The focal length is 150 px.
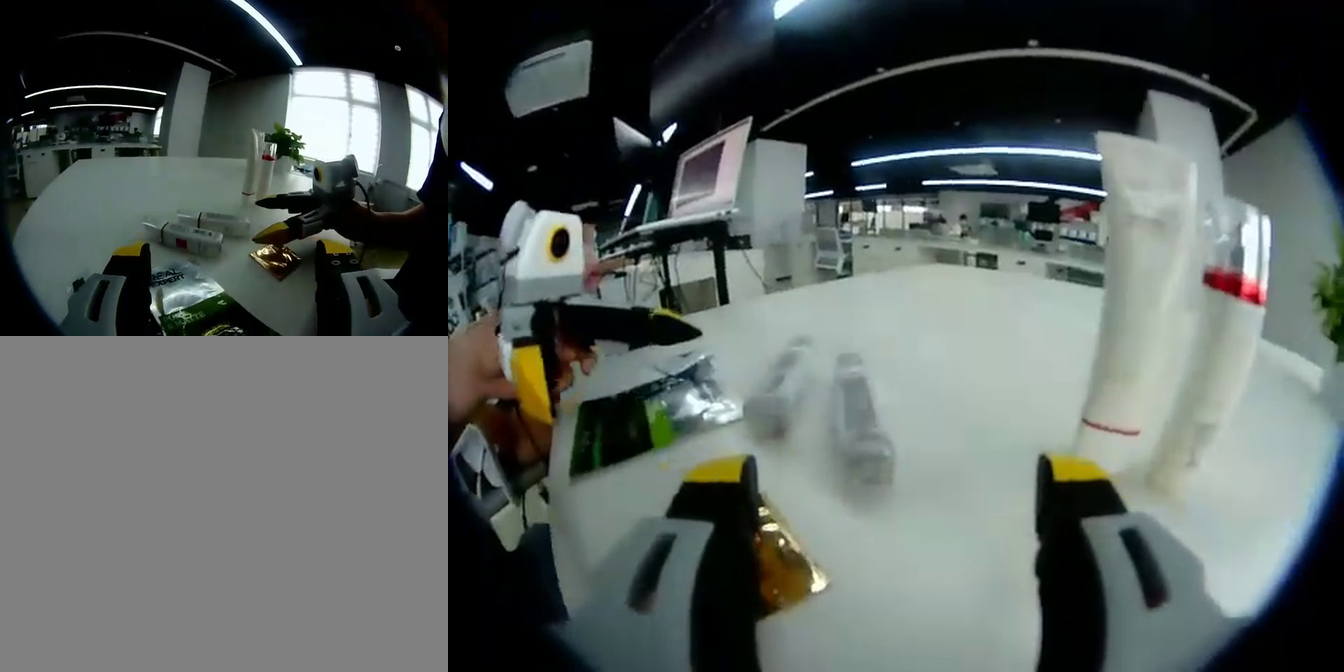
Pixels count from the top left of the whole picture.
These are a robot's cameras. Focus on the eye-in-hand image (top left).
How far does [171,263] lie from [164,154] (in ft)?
9.554

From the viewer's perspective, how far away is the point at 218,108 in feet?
11.363

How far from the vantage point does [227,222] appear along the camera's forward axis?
22.5 cm

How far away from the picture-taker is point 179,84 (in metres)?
2.353

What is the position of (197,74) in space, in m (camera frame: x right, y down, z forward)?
(-0.705, -2.143, 2.529)

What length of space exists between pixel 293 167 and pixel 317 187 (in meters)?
1.453

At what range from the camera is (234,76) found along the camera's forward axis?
2.951 m

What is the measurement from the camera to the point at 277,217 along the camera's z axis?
0.324m

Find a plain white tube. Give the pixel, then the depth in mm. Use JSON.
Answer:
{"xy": [249, 171], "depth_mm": 345}

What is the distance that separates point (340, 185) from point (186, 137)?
9.685ft

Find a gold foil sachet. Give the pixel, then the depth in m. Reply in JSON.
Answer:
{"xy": [276, 258], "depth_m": 0.182}

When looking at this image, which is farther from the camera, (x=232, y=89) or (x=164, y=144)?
(x=232, y=89)

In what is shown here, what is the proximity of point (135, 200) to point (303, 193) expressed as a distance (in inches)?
14.19

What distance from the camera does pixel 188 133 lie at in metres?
2.820

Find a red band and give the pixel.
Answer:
(268,159)

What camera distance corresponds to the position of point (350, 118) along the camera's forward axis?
5.458 ft

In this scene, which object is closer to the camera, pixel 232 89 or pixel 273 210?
pixel 273 210

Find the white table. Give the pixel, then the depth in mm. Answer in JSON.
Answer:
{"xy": [105, 202], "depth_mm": 236}

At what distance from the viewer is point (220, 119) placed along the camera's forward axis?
342.5 cm

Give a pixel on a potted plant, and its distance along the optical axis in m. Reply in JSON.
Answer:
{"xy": [286, 142], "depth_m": 1.011}

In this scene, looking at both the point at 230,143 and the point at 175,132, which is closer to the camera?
the point at 175,132

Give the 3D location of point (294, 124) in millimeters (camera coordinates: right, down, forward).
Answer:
(1118, -924, 2347)

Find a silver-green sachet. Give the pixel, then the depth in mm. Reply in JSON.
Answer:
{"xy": [193, 301], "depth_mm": 99}
